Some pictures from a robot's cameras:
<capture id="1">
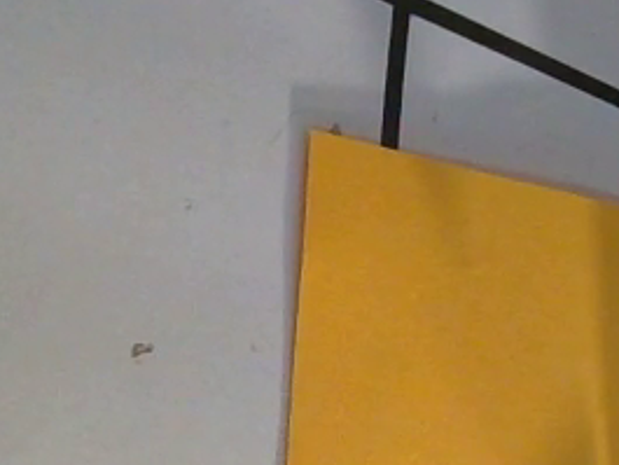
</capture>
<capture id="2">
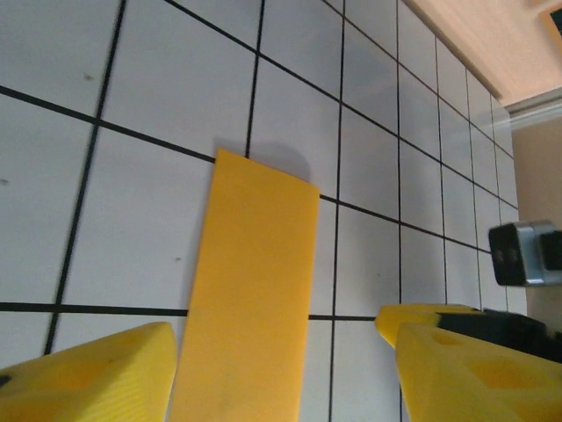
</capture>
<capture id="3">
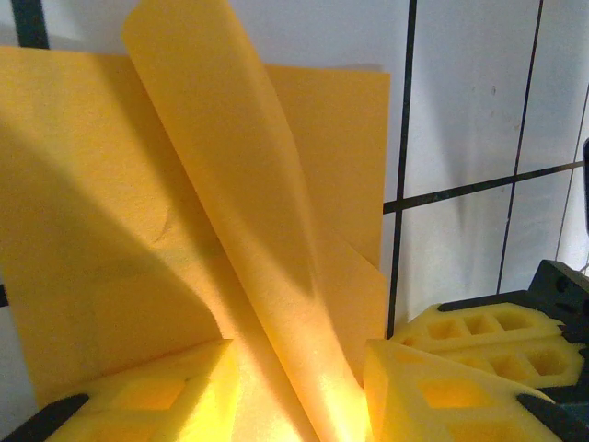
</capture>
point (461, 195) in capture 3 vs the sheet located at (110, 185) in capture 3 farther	point (461, 195) in capture 3
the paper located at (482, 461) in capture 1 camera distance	0.167 meters
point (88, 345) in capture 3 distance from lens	0.071 meters
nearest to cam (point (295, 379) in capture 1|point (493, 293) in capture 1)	point (295, 379) in capture 1
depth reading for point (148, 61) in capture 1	0.139 meters
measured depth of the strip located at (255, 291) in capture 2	0.243 meters
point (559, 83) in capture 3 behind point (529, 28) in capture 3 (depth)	0.037 meters
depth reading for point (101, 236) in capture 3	0.068 meters
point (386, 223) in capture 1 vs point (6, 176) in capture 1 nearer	point (6, 176) in capture 1
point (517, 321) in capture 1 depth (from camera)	0.177 meters
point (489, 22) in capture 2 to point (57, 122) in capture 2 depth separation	0.336 meters
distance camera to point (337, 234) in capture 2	0.306 meters
